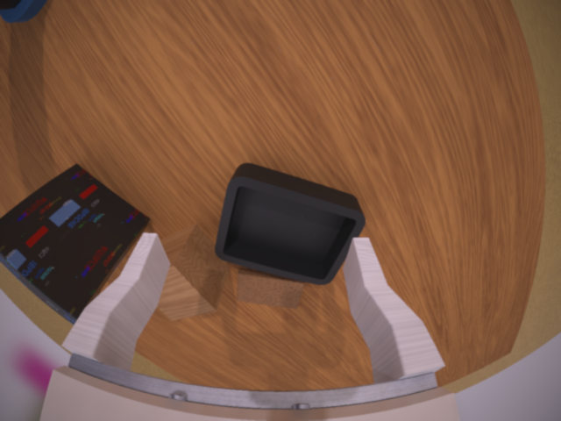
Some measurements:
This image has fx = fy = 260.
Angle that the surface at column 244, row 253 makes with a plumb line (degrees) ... 0
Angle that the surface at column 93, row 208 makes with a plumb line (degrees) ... 0
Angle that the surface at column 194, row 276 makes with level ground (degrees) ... 90
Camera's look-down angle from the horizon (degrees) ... 59
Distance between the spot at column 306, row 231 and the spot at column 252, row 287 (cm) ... 8
